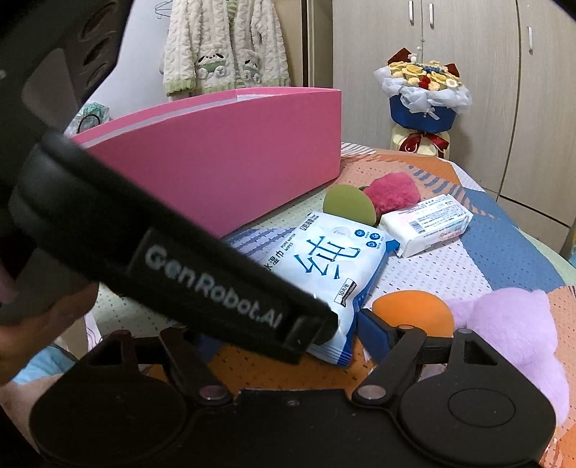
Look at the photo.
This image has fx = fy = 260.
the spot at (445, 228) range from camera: 205 mm
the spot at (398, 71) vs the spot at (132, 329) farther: the spot at (398, 71)
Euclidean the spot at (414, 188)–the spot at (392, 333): 180 mm
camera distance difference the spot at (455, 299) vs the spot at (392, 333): 76 mm
